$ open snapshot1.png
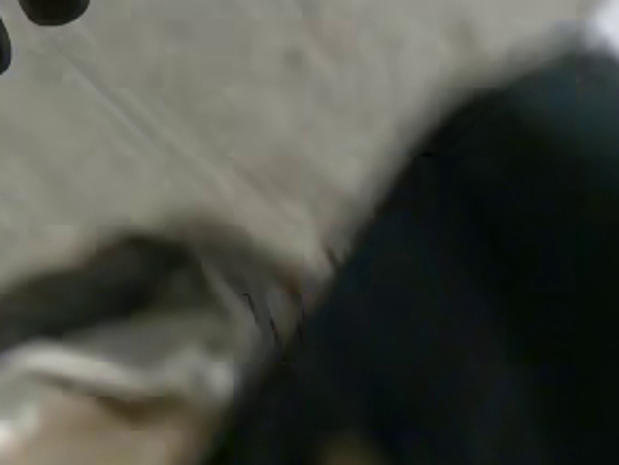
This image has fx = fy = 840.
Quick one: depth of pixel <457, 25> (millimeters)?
About 619 mm.

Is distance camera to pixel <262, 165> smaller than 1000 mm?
Yes.

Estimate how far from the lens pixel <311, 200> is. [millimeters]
About 547 mm.

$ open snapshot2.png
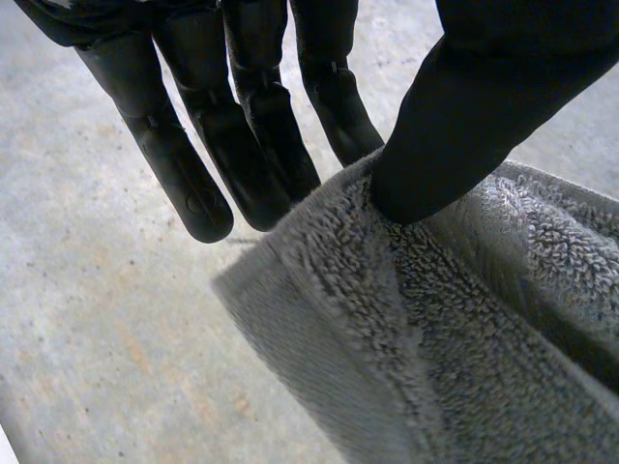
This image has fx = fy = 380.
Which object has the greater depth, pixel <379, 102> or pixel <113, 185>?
Pixel <379, 102>.

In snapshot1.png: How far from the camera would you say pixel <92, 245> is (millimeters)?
About 489 mm.

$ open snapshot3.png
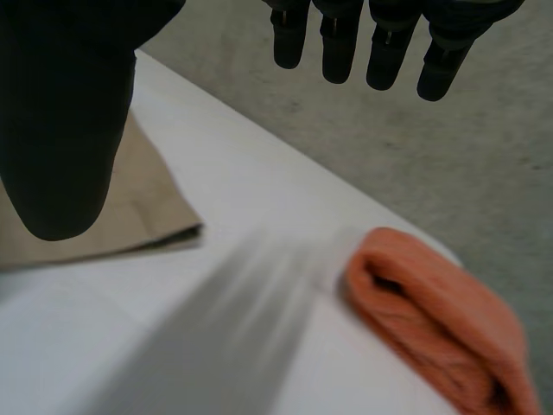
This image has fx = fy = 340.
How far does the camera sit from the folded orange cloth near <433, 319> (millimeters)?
About 301 mm.

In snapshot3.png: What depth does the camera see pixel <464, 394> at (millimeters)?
About 291 mm.

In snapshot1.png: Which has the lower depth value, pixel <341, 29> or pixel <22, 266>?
Pixel <22, 266>.

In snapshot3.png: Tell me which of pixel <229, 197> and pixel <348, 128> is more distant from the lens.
Pixel <348, 128>.

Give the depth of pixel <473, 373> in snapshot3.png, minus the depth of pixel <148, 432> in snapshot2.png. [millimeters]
-330 mm.

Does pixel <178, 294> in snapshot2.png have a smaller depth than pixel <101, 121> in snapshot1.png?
No.

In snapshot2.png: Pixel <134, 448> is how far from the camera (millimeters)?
About 611 mm.

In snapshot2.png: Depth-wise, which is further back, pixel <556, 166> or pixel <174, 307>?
Pixel <556, 166>.

